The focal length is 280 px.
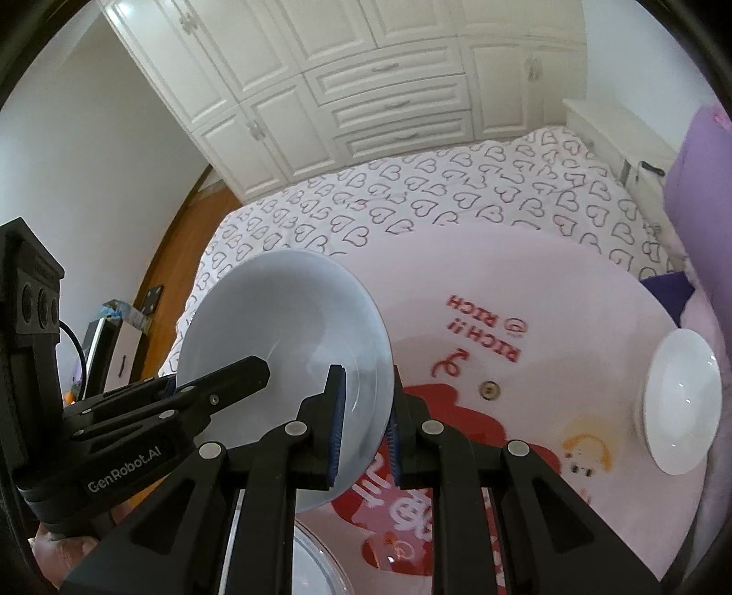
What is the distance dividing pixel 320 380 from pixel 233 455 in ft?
0.264

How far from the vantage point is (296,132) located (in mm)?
1334

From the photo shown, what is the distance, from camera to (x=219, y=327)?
0.138m

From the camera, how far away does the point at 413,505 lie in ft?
0.585

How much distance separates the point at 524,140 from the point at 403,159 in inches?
21.63

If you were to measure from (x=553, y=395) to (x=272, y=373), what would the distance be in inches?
8.48

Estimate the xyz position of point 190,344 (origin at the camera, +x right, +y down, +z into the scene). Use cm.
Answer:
(-9.0, 2.3, 13.0)

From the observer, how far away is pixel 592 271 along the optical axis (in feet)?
0.705

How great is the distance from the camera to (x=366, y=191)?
1042 millimetres

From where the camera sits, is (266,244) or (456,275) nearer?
(456,275)

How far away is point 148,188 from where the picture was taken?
191.8 centimetres

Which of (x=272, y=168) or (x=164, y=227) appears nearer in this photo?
(x=272, y=168)

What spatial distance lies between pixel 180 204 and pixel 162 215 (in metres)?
0.271

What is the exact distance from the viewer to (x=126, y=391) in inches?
4.22

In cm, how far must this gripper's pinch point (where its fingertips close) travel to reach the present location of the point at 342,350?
2.1

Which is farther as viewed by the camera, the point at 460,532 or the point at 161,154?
the point at 161,154

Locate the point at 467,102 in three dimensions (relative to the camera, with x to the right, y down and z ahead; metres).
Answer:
(0.561, -1.032, 1.113)

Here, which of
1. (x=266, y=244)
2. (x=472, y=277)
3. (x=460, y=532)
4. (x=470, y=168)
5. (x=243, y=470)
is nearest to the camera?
(x=460, y=532)

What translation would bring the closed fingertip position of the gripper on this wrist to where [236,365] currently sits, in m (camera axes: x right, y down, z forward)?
(-0.066, -0.003, 0.007)

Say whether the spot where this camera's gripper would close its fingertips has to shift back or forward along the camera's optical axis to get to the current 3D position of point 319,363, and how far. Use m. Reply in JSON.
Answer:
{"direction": "forward", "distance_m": 0.021}

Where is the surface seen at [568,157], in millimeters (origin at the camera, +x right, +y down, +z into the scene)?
(789, -543, 741)

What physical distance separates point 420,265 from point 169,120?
334.8 centimetres

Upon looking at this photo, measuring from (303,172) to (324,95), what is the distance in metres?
0.528

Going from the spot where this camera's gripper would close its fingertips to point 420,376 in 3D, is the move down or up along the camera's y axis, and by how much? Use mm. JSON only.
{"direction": "down", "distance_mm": 28}

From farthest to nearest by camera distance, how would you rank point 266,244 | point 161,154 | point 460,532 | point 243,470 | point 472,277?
point 161,154 > point 266,244 > point 472,277 > point 243,470 > point 460,532

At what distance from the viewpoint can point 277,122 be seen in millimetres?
1278

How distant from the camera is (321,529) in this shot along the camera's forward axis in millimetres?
185
